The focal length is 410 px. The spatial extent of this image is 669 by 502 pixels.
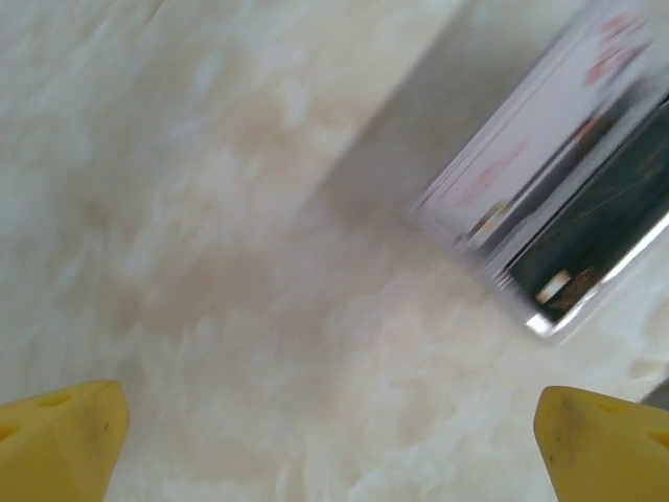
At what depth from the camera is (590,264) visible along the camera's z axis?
0.153 metres

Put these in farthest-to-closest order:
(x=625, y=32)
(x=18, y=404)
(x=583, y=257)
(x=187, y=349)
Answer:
(x=187, y=349), (x=583, y=257), (x=625, y=32), (x=18, y=404)

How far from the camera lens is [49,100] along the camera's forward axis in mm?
255

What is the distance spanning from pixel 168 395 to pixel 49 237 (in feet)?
0.411

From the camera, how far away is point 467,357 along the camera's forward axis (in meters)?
0.190

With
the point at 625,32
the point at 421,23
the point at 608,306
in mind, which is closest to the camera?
the point at 625,32

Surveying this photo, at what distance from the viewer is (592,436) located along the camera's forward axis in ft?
0.246

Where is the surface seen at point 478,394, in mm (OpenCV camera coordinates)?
(70, 65, 189)

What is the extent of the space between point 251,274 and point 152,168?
3.42 inches

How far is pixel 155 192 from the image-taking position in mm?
235

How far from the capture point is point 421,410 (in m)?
0.195

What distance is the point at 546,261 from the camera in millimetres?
146

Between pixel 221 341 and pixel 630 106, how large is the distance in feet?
0.672

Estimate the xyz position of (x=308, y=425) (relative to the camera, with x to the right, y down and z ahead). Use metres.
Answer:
(-0.010, 0.087, 0.210)

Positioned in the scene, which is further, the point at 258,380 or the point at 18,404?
the point at 258,380

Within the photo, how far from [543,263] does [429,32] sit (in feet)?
0.408

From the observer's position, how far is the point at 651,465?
0.203ft

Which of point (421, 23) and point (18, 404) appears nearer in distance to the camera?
point (18, 404)

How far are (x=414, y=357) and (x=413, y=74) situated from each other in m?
0.136

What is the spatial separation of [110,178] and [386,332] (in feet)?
0.601

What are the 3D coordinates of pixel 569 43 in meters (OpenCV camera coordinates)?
(0.075, -0.065, 0.126)

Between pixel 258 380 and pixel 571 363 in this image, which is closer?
pixel 571 363

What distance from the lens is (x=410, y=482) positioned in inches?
7.72
